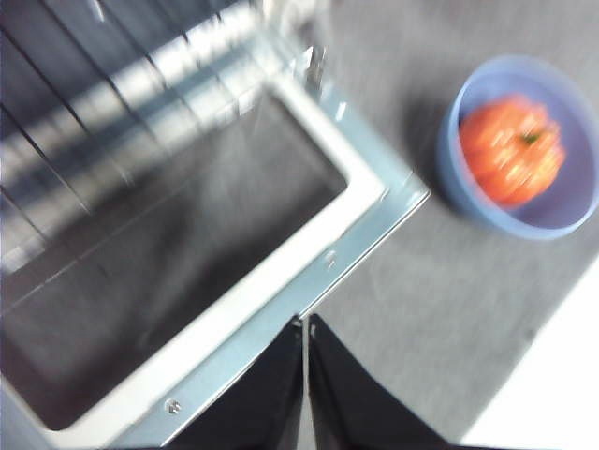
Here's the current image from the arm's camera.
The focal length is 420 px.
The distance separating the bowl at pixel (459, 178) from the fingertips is 216 mm.
